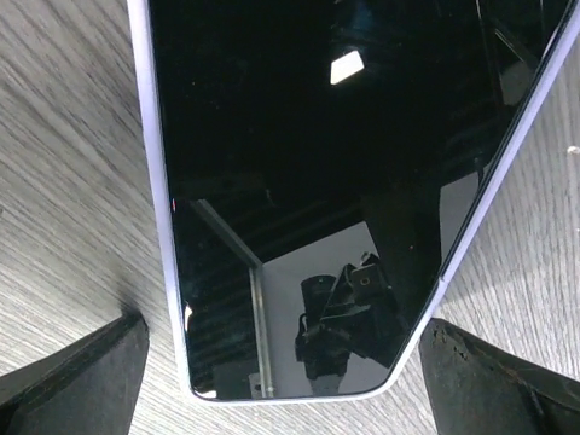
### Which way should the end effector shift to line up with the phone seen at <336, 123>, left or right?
Right.

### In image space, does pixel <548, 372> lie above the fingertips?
No.

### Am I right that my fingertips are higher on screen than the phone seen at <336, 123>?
No.

